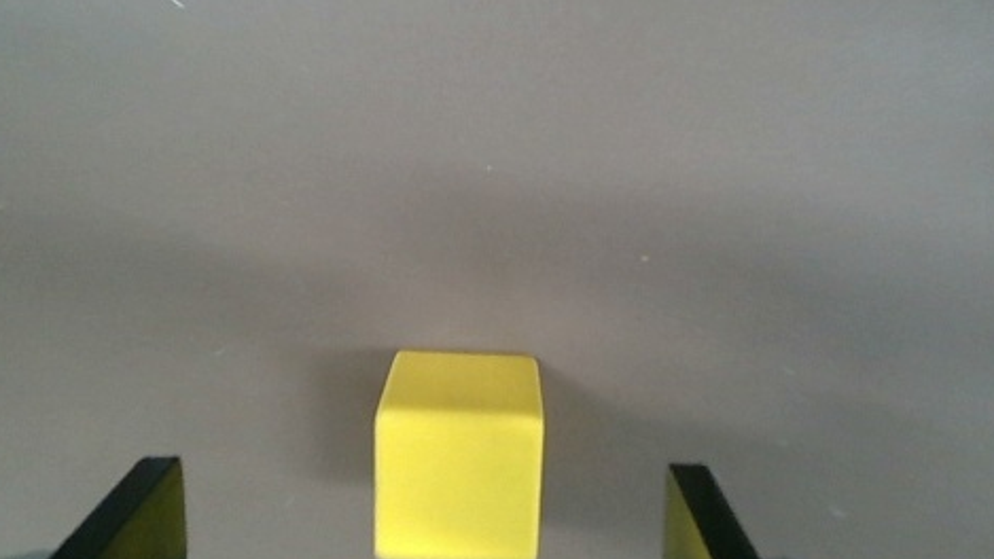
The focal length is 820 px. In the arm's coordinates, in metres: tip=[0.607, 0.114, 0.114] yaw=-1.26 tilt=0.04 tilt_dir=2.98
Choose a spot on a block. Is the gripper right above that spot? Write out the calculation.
Block: pixel (460, 413)
Spot straight below the gripper: (456, 314)
Error right in the picture: about 0.003 m
Error up in the picture: about -0.014 m
Picture right, in the arm's axes = (cos(yaw), sin(yaw)) = (cos(-1.26), sin(-1.26)) = (0.306, -0.952)
Picture up, in the arm's axes = (-sin(yaw), cos(yaw)) = (0.952, 0.306)
Move = error right * picture right + error up * picture up = 0.003 * (0.306, -0.952) + (-0.014) * (0.952, 0.306) = (-0.012, -0.007) m
Goal = tip + move = (0.607, 0.114) + (-0.012, -0.007) = (0.595, 0.107) m
Length of the move = sqrt((-0.012)^2 + (-0.007)^2) = 0.014 m
Lined up (within 0.02 m)? 0.014 < 0.02, so yes
